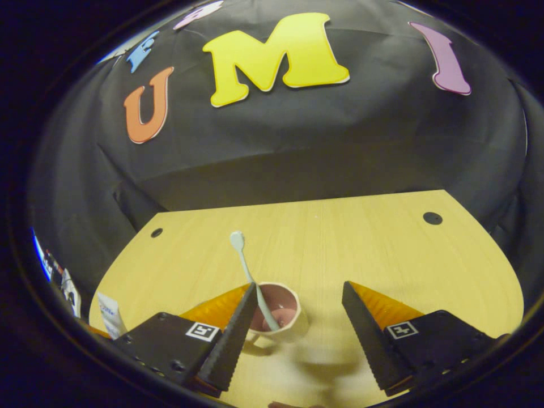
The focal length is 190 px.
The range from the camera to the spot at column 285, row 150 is 43.1 cm.
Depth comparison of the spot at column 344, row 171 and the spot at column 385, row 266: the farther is the spot at column 344, row 171.
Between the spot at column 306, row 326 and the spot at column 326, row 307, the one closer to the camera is the spot at column 306, row 326.
